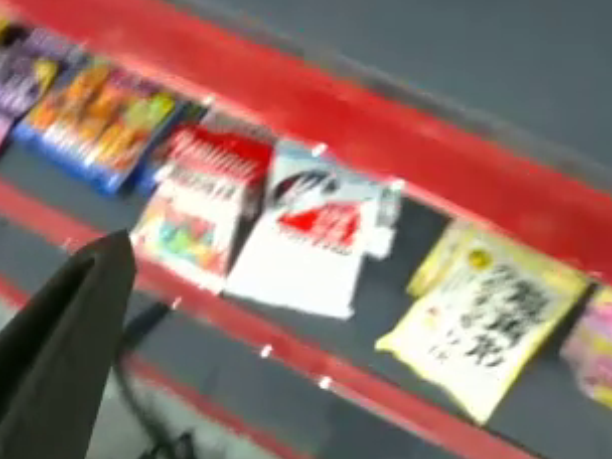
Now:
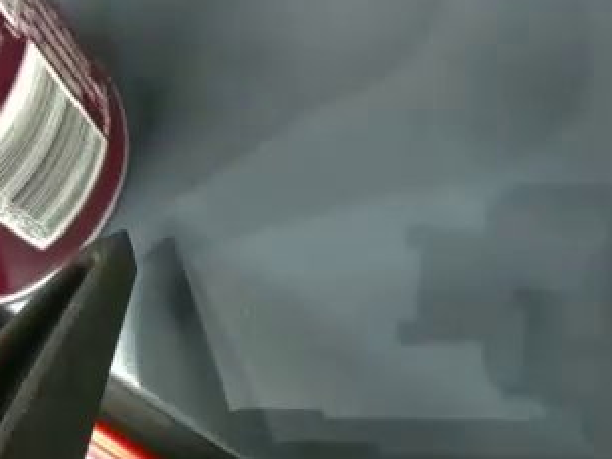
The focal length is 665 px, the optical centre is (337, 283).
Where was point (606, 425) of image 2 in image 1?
[415, 1]
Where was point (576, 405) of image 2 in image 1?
out of view
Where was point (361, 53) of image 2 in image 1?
out of view
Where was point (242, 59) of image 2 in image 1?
out of view
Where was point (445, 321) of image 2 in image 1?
out of view
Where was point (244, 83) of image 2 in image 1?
out of view
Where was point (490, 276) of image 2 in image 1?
out of view
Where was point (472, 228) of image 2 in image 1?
out of view
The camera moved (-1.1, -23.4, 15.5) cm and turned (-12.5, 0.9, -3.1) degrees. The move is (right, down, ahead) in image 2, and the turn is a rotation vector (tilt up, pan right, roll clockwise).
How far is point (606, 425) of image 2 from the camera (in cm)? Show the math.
In image 1: (415, 1)
Lens distortion: small
Without the rotation = (415, 1) rotated by (12.5, -0.9, 3.1) degrees = (435, -185)
Shift in y = -185 - 425 = -610 px
Pixels from centre = -185 - 283 = -468 px
Depth = (focal length · move down - pixels from centre · move ahead) / shift = (665 · (-23.4) - (-468) · 15.5) / (-610) = (-15561 - (-7254)) / (-610) = -8307 / (-610) = 13.6 cm
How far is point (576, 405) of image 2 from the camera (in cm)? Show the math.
In image 1: out of view, so can't triangulate
Estimated depth ≈ 13.5 cm
